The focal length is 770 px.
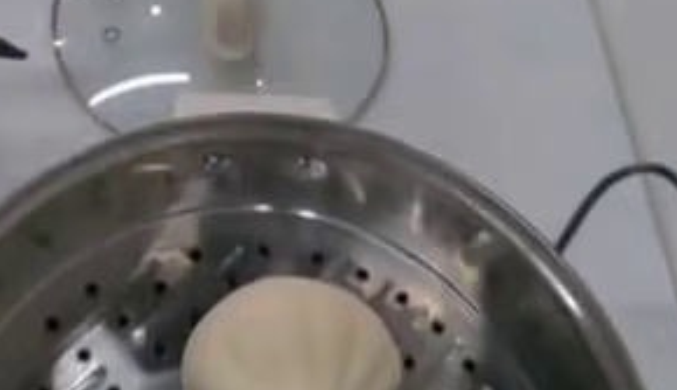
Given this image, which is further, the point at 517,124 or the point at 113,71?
the point at 517,124

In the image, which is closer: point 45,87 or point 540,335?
point 540,335

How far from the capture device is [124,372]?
33.9cm

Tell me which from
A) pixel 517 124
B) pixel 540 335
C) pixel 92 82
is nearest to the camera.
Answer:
pixel 540 335

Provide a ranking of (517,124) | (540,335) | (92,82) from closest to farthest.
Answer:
1. (540,335)
2. (92,82)
3. (517,124)

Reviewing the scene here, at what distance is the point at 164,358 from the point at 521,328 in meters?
0.162

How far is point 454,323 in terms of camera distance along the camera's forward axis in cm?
37.5

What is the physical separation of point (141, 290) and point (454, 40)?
0.422 meters

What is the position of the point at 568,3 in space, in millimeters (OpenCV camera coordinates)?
(209, -175, 745)

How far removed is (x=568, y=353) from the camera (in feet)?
1.076

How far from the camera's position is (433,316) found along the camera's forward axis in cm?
37.8

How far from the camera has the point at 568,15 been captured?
737mm

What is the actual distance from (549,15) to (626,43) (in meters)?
0.073

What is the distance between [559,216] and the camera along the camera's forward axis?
62.6 cm

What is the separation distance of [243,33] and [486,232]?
0.317m

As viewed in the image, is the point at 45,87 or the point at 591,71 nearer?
the point at 45,87

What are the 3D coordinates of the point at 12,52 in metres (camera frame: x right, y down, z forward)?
(-0.227, -0.099, 0.520)

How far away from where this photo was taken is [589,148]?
665mm

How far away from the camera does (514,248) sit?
33.8 centimetres

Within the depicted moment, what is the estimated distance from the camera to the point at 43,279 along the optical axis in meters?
0.347

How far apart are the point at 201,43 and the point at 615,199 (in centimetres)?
35.8

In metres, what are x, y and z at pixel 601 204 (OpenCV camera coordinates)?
(0.208, 0.009, 0.640)

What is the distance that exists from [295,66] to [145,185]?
12.14 inches
